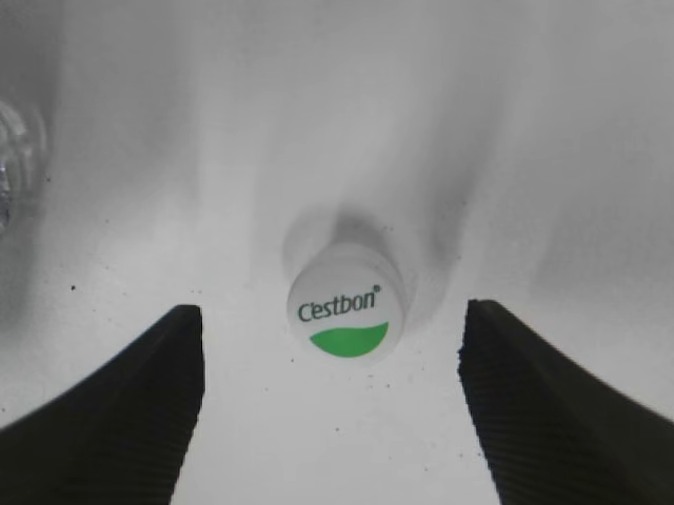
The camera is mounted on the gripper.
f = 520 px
how far in front of the tool tip is the cap at 345,305, along the approach
Roughly is fine. Reply in plain English. -> For the fingertips to be even with the cap at 345,305, the arm must advance 1 centimetre.
